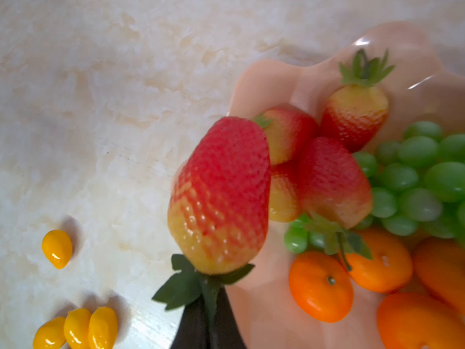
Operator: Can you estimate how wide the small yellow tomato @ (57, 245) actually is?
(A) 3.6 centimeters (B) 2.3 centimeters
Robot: (A) 3.6 centimeters
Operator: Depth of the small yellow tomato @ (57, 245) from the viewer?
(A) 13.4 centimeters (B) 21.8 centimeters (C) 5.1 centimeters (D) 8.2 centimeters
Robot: (B) 21.8 centimeters
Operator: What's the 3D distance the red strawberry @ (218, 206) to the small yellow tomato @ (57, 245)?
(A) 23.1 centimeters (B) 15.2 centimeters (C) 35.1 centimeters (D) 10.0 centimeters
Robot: (A) 23.1 centimeters
